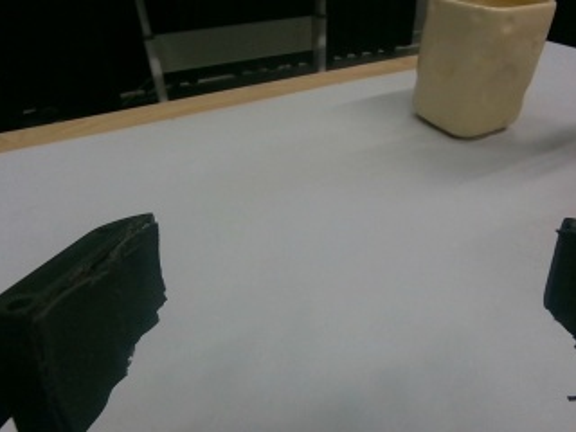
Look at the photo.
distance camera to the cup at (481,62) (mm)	301
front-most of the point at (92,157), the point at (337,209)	point at (337,209)
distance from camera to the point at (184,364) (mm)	189
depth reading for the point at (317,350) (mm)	190
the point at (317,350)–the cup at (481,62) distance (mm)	260
